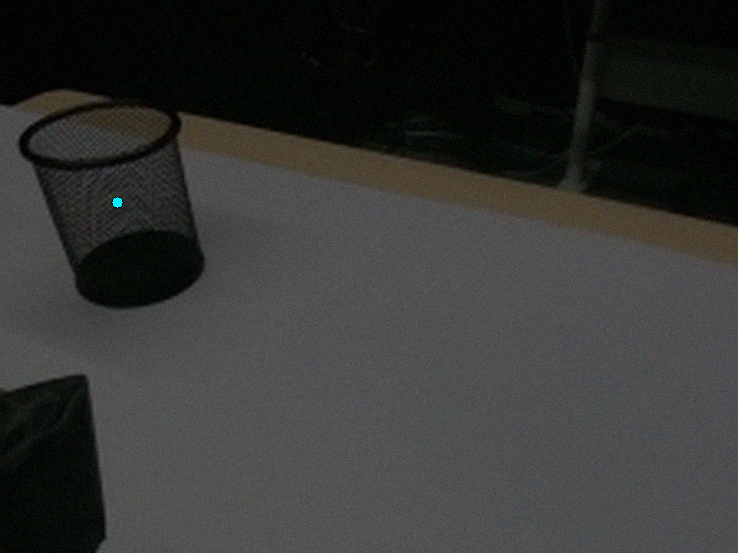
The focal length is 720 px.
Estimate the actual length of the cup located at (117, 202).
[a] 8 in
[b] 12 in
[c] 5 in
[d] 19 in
[c]
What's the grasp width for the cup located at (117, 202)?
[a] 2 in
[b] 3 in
[b]
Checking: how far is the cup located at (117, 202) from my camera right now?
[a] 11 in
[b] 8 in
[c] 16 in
[c]
